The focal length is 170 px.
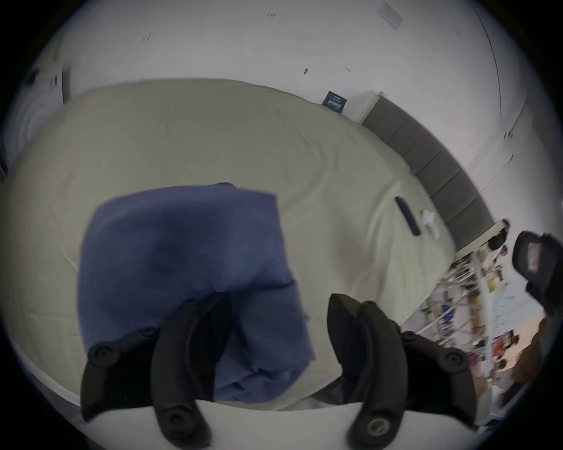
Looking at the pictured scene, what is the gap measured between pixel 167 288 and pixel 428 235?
0.748m

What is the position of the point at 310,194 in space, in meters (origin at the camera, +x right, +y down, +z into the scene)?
(0.050, -0.054, 0.284)

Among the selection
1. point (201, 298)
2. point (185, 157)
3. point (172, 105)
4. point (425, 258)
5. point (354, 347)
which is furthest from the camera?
point (425, 258)

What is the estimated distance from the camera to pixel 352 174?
404 mm

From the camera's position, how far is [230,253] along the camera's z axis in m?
0.112

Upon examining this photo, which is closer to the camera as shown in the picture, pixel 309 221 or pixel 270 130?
pixel 309 221

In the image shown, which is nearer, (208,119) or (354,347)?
(354,347)

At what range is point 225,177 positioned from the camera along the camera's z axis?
9.08 inches

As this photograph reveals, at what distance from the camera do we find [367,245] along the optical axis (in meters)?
0.279

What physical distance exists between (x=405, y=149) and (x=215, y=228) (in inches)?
45.04

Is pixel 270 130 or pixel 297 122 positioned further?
pixel 297 122

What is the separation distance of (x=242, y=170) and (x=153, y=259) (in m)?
0.198

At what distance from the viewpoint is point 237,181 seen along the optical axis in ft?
0.770

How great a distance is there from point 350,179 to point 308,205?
193 millimetres

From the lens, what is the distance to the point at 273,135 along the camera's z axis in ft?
1.168

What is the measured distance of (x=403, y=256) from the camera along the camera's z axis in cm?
31.7

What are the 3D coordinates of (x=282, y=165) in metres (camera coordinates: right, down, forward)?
(0.001, -0.114, 0.300)

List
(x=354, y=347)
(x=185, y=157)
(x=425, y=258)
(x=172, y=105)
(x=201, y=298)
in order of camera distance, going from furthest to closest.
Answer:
(x=425, y=258)
(x=172, y=105)
(x=185, y=157)
(x=201, y=298)
(x=354, y=347)

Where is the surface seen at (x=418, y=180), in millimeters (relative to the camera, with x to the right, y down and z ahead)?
(778, -258, 713)

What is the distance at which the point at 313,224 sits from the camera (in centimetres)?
24.9

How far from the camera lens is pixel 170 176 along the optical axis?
19.3 cm

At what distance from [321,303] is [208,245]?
14.8cm

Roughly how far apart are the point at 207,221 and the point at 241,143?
0.238 m
